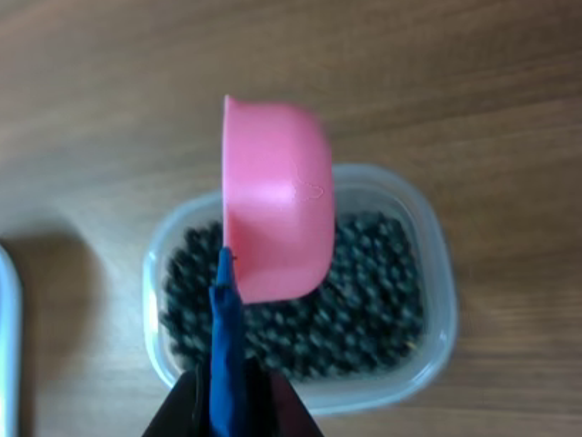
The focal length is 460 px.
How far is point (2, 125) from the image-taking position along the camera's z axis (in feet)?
1.442

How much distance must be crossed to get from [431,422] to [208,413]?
0.735 feet

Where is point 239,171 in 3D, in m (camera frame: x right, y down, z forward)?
(-0.016, -0.014, 0.138)

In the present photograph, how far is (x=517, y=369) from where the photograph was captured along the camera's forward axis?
0.260m

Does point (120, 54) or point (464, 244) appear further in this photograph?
point (120, 54)

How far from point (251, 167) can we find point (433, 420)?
0.662 feet

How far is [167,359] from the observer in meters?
0.246

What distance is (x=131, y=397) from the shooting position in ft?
1.066

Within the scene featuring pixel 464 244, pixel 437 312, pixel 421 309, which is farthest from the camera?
pixel 464 244

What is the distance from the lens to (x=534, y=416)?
0.830 feet

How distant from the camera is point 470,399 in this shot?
26.3cm

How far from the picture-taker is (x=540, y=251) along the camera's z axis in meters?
0.271

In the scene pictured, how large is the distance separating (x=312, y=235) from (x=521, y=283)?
177 mm

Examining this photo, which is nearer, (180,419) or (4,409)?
(180,419)

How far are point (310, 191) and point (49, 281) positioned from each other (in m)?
0.321

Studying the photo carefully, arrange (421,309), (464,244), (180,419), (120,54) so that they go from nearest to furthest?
(180,419)
(421,309)
(464,244)
(120,54)

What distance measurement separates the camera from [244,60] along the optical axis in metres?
0.363

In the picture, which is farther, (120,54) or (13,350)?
(120,54)

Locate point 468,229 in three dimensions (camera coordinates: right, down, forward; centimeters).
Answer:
(10.3, 0.7, 28.5)

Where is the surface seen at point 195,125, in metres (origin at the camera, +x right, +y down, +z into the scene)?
(-0.077, -0.074, 0.363)

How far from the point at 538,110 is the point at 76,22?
0.409 m

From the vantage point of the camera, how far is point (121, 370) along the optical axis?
332mm

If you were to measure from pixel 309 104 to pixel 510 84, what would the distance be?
126mm
